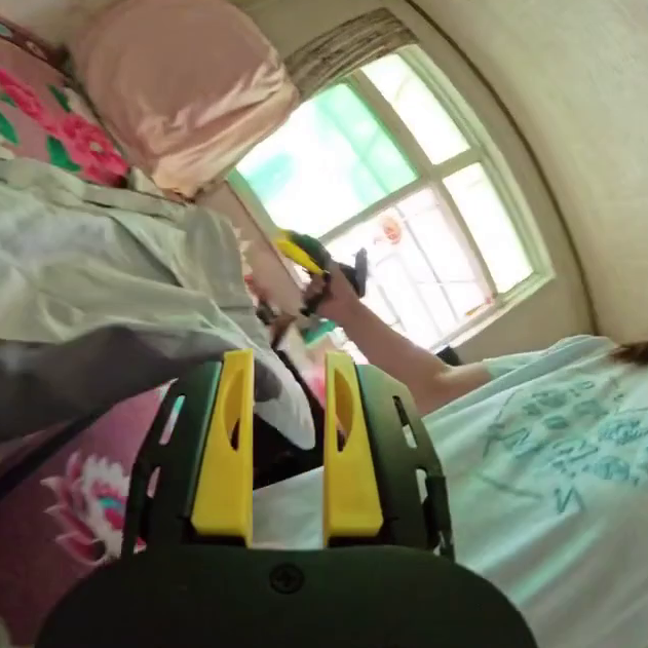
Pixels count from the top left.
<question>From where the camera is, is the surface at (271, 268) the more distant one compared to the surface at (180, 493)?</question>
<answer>yes</answer>
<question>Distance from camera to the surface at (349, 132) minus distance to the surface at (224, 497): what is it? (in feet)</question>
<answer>5.3</answer>
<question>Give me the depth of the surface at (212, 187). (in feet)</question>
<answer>4.9</answer>
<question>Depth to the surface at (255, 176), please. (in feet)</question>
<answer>5.4</answer>
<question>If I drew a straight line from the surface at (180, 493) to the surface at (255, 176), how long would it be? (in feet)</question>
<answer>6.2</answer>
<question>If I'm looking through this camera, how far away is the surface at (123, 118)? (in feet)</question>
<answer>2.8</answer>
